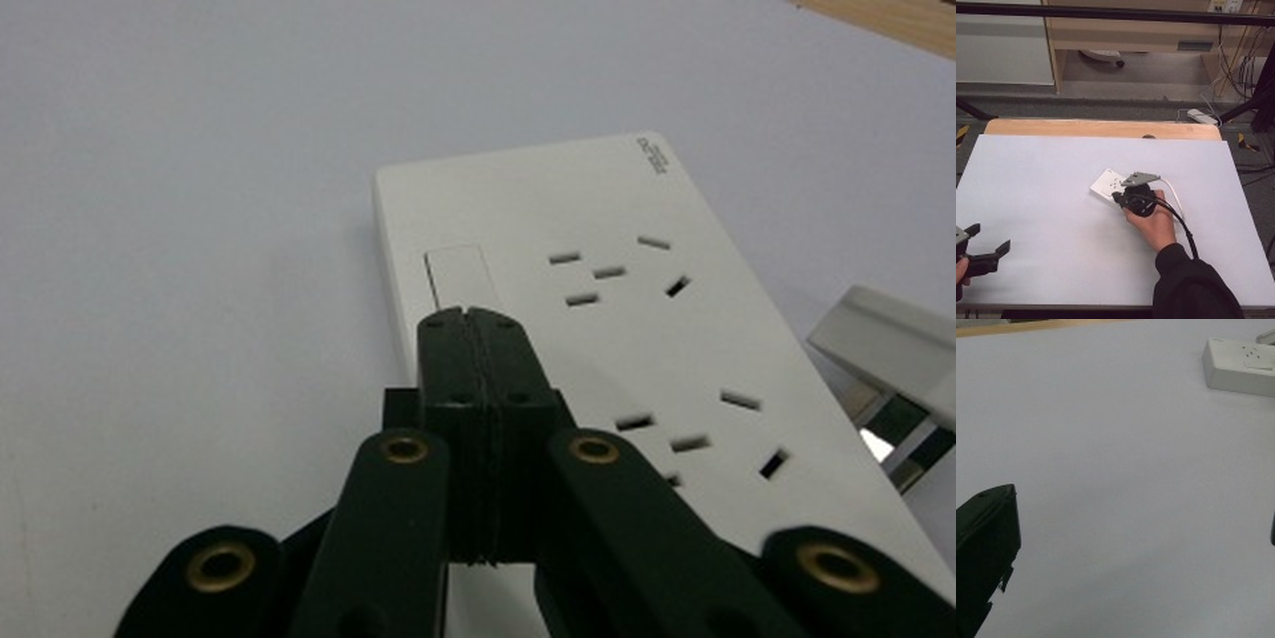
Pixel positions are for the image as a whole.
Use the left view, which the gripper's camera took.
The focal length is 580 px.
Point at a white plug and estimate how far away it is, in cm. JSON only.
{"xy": [903, 354], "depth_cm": 11.2}
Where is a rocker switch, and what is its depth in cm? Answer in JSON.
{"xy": [460, 277], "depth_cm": 13.7}
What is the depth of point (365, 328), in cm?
15.9
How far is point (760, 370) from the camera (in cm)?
12.1
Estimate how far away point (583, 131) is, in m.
0.205
